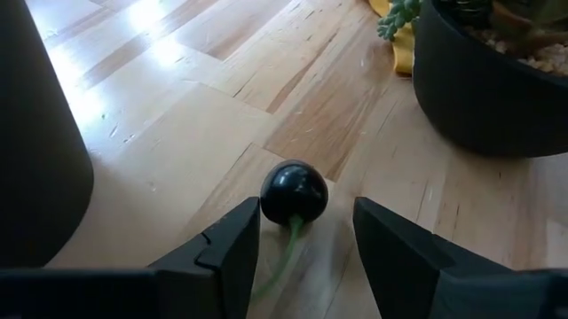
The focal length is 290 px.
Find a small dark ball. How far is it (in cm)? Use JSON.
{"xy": [295, 187], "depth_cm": 10.6}
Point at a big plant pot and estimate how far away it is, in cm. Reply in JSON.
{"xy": [493, 102], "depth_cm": 11.0}
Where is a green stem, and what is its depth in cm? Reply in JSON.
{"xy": [296, 222], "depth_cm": 10.9}
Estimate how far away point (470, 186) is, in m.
0.132
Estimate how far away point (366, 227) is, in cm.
9.3
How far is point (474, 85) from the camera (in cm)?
11.1
